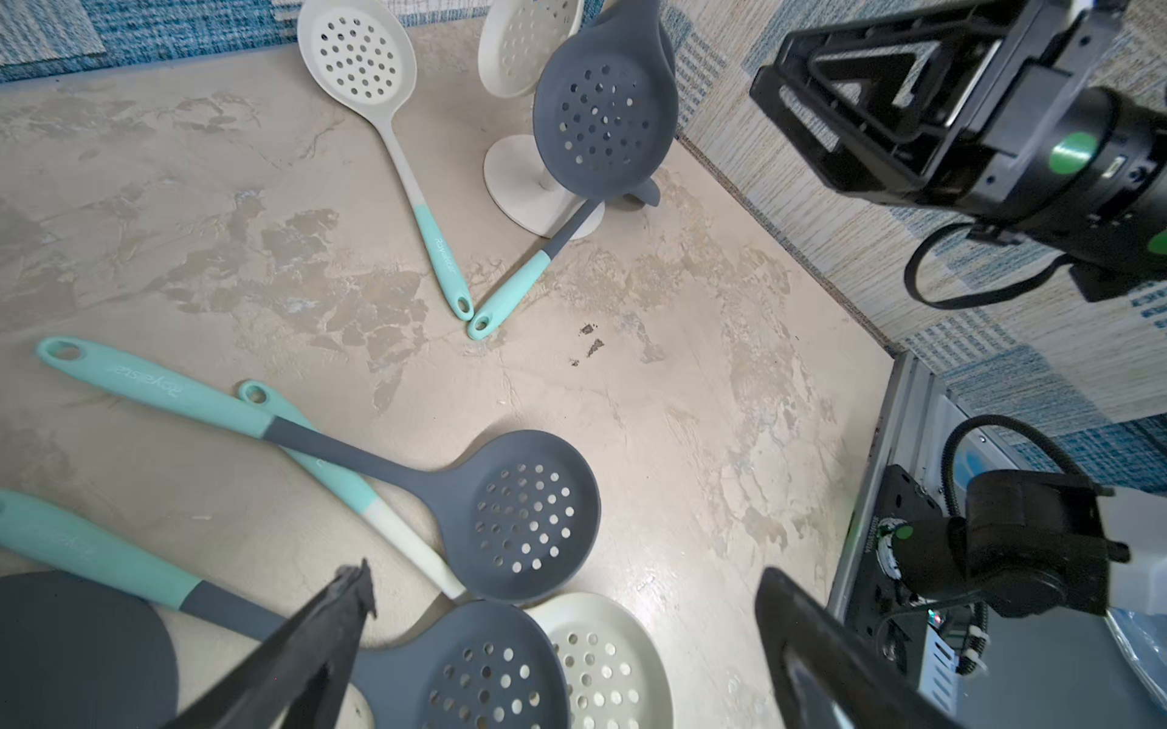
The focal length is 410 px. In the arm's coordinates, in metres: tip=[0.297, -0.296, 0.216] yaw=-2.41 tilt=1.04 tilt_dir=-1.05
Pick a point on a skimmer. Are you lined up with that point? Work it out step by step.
Skimmer: at (523, 512)
Spot straight below the gripper: (457, 601)
Offset right in the picture ~ 0.036 m
Offset up in the picture ~ 0.049 m
Picture right, in the arm's axes = (cos(yaw), sin(yaw)) = (cos(-2.41), sin(-2.41)) = (-0.744, -0.668)
Picture up, in the arm's axes = (-sin(yaw), cos(yaw)) = (0.668, -0.744)
Move = offset right * picture right + offset up * picture up = 0.036 * (-0.744, -0.668) + 0.049 * (0.668, -0.744) = (0.006, -0.061) m
Target = tip + move = (0.297, -0.296) + (0.006, -0.061) = (0.303, -0.357) m
Length of the move = sqrt(0.006**2 + (-0.061)**2) = 0.061 m
Lined up (within 0.02 m)? 0.061 >= 0.02, so no
